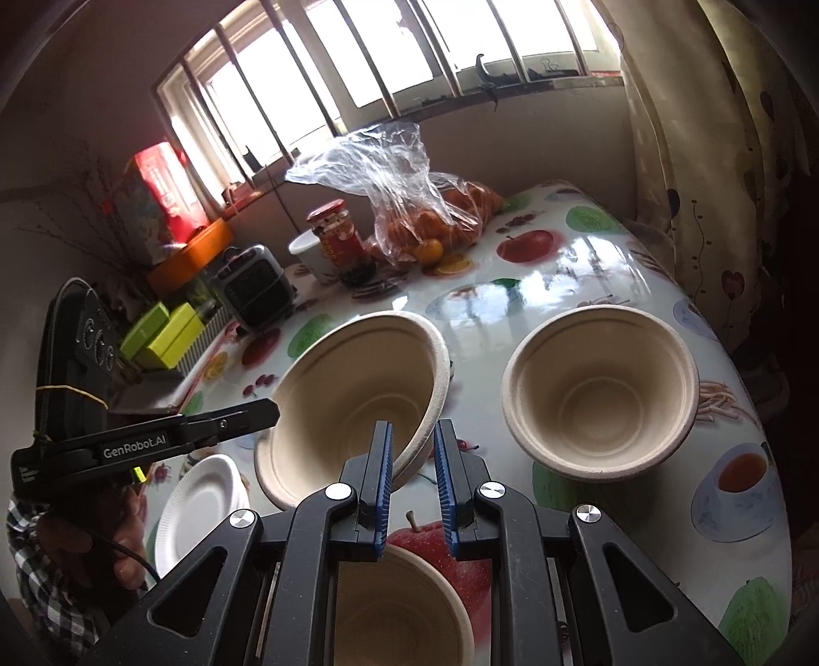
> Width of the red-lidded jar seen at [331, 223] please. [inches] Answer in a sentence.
A grasp on the red-lidded jar seen at [331, 223] requires a jaw opening of about 2.3 inches.
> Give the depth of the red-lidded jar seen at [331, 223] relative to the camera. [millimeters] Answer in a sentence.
Seen from the camera, the red-lidded jar seen at [331, 223] lies at a depth of 429 millimeters.
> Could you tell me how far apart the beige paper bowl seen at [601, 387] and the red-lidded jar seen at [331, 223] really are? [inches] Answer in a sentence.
The beige paper bowl seen at [601, 387] and the red-lidded jar seen at [331, 223] sit about 15.9 inches from each other.
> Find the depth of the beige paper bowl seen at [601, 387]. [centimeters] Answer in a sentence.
The range from the camera to the beige paper bowl seen at [601, 387] is 20.3 centimeters.
